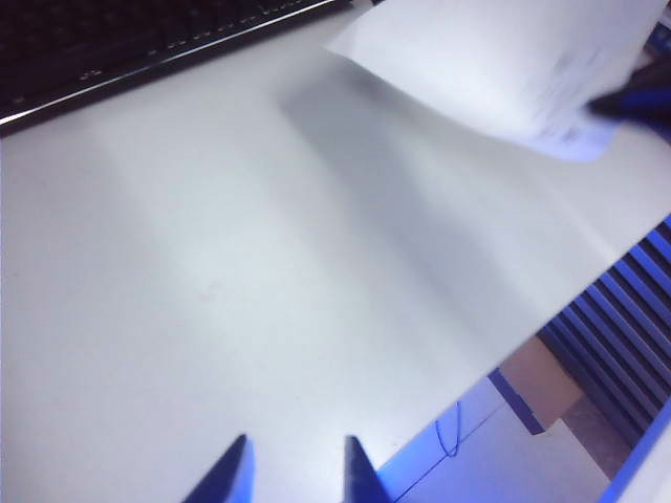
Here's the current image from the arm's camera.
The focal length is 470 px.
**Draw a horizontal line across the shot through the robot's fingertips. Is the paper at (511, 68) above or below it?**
above

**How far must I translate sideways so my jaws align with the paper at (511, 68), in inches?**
right: 4.4

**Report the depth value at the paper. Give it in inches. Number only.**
11.8

